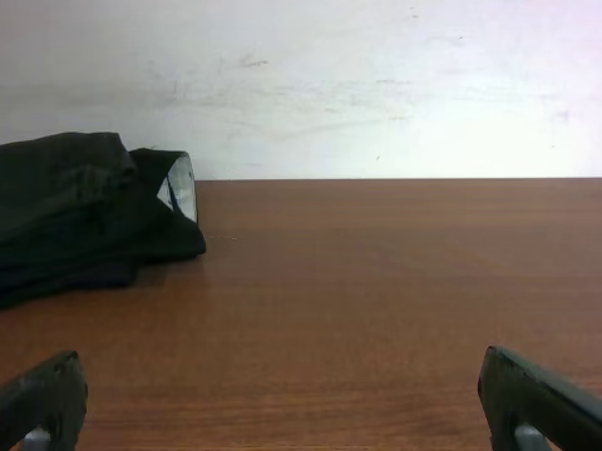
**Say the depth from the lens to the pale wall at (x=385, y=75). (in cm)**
56.5 cm

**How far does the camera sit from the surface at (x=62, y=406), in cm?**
8.3 cm

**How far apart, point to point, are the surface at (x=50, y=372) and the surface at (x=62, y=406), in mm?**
9 mm

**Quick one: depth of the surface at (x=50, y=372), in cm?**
8.0 cm

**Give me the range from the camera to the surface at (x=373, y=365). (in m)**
0.319 m

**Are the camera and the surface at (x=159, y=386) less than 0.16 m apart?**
No

